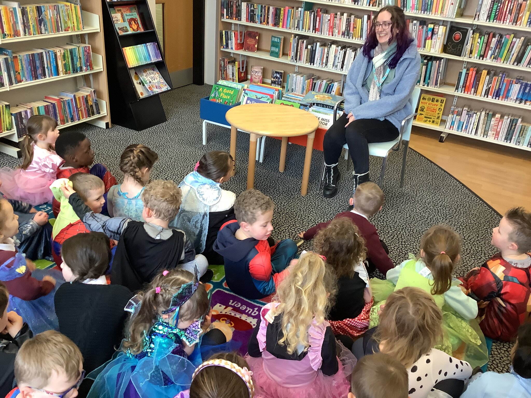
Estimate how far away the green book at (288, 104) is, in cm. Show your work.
Opposite edges: (274, 100), (299, 105)
Physical size ≈ 23.0 cm
Apparent size = √((299 − 274)² + (105 − 100)²) = 25 px
Focal length ≈ 430 px
Depth = focal length × physical size ÷ apparent size = 430 × 23.0 ÷ 25 = 395.6 cm
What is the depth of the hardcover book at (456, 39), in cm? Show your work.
Opposite edges: (459, 26), (452, 54)
Physical size ≈ 29.1 cm
Apparent size = √((459 − 452)² + (54 − 26)²) = 29 px
Depth = focal length × physical size ÷ apparent size = 430 × 29.1 ÷ 29 = 431.5 cm
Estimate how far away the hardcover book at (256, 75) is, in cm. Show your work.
Opposite edges: (256, 65), (256, 83)
Physical size ≈ 23.6 cm
Apparent size = 83 − 65 = 18 px
Depth = focal length × physical size ÷ apparent size = 430 × 23.6 ÷ 18 = 563.8 cm
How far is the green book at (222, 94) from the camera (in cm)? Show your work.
Opposite edges: (210, 93), (239, 100)
Physical size ≈ 27.6 cm
Apparent size = √((239 − 210)² + (100 − 93)²) = 30 px
Depth = focal length × physical size ÷ apparent size = 430 × 27.6 ÷ 30 = 395.6 cm
